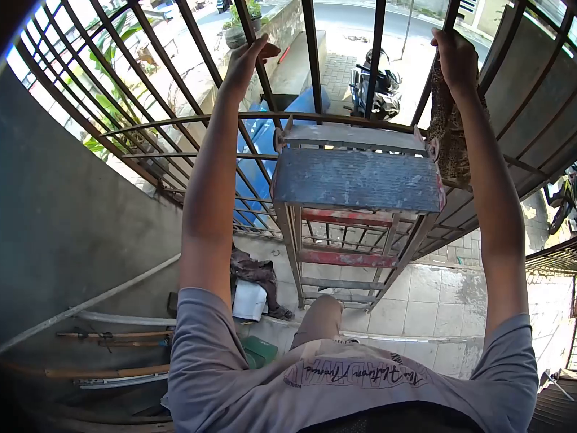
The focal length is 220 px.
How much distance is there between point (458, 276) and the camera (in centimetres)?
138.6

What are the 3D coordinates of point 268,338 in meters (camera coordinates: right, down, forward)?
(-0.150, 0.848, 1.375)

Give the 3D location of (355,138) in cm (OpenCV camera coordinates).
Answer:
(12.4, -14.8, 38.7)

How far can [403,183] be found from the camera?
329 mm

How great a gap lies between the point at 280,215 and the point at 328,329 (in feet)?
1.641

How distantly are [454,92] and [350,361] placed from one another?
17.19 inches

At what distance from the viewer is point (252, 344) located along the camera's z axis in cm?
125.8

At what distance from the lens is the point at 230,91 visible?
32.9cm

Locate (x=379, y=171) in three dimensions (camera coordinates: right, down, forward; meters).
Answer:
(0.151, -0.076, 0.343)

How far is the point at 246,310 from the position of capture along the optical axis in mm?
1425

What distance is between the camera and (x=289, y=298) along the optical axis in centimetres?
158.1

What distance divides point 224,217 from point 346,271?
4.845ft

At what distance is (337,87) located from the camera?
8.885 ft

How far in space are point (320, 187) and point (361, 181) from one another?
6.9 cm

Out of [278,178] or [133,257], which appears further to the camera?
[133,257]

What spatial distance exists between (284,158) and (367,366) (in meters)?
0.364

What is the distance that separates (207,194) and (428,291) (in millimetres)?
1729

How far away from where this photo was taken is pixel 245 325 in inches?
55.67

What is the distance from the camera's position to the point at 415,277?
147.8cm
